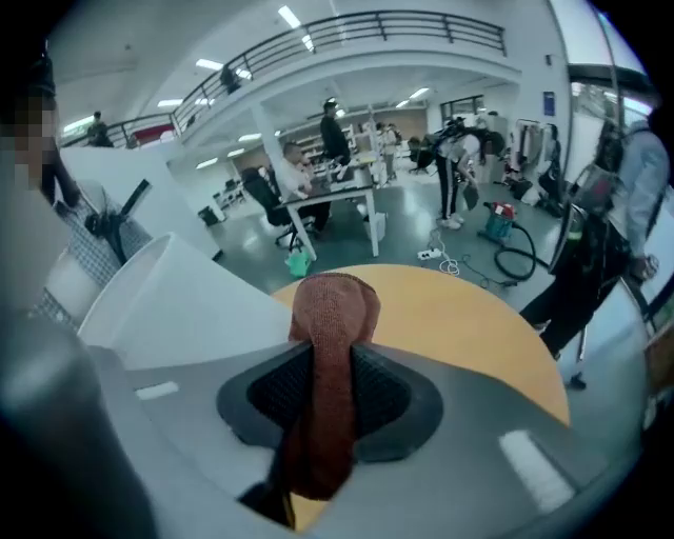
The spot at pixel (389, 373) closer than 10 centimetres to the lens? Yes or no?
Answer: yes
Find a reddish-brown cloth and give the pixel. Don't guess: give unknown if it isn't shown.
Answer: (332, 316)
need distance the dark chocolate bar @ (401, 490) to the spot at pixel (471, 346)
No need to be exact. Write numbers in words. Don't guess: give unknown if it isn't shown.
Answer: unknown
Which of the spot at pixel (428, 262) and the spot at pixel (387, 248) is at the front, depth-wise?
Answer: the spot at pixel (428, 262)
